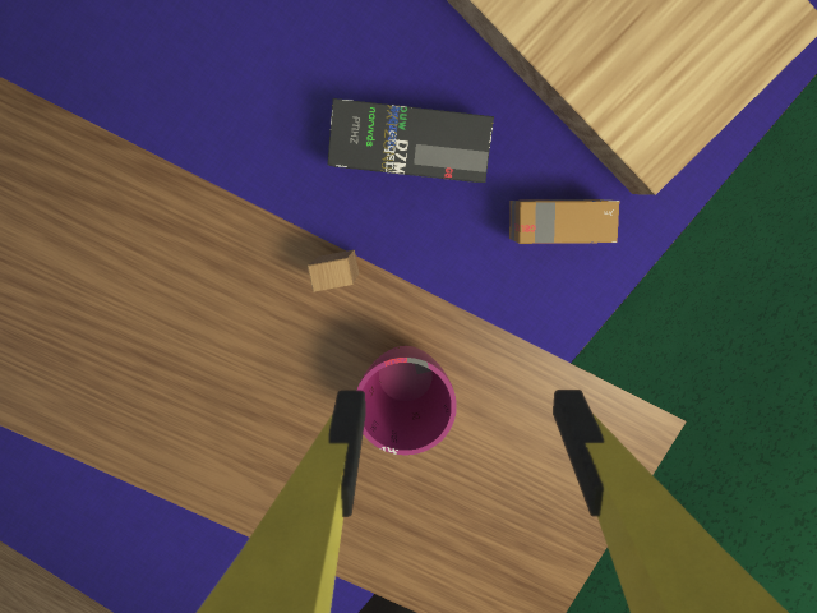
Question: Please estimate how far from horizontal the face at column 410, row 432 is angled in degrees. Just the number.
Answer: 83

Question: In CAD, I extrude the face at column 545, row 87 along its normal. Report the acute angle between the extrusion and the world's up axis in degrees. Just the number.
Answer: 89

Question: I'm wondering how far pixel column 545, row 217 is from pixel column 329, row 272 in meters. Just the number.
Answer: 0.162

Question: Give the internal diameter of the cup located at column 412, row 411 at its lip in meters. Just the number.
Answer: 0.067

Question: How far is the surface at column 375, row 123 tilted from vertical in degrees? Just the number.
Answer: 90

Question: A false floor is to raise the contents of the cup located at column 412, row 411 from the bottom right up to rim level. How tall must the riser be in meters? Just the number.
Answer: 0.074

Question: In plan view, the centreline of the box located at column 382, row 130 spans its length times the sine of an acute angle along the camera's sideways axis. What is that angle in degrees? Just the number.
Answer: 83

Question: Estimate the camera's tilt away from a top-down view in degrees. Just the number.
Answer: 11

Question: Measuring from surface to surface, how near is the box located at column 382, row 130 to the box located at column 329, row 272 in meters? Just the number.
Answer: 0.063

